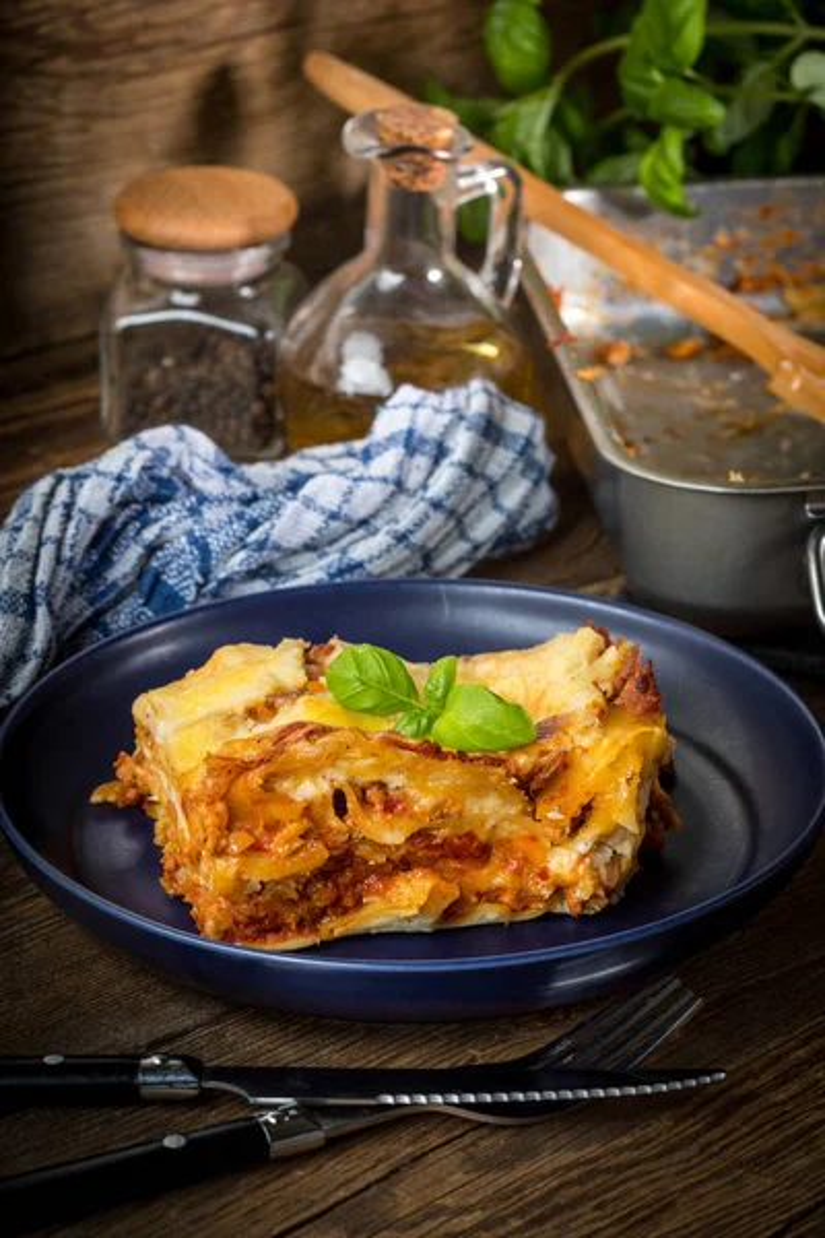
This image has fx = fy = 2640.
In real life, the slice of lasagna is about 13.9 centimetres long.
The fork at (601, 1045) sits 62.9 centimetres from the camera.
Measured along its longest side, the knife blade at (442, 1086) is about 12.0 centimetres.
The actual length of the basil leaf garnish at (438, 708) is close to 5.4 centimetres.
